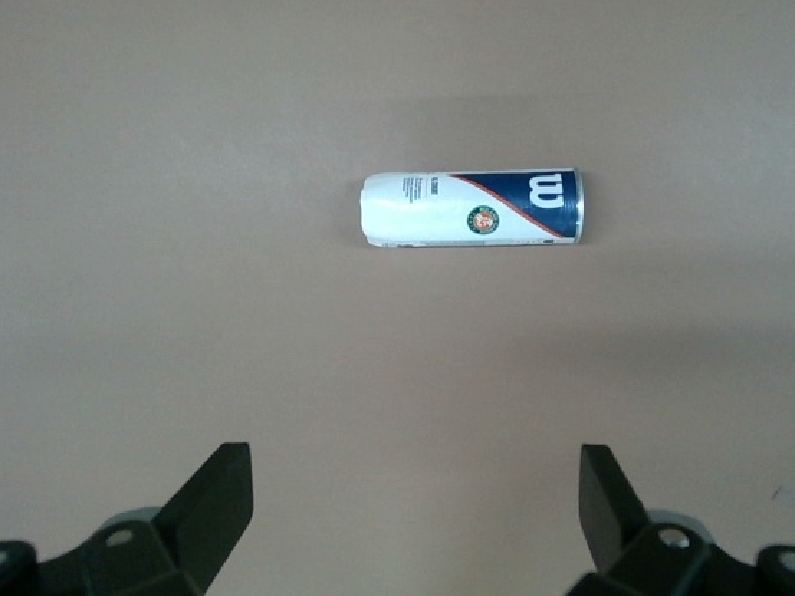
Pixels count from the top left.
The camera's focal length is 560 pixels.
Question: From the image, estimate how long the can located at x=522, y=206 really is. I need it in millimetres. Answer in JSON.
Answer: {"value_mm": 208}

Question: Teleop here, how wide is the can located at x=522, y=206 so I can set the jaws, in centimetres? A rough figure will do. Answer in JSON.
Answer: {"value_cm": 7}

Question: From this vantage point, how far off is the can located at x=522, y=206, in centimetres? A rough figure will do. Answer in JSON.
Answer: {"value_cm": 52}

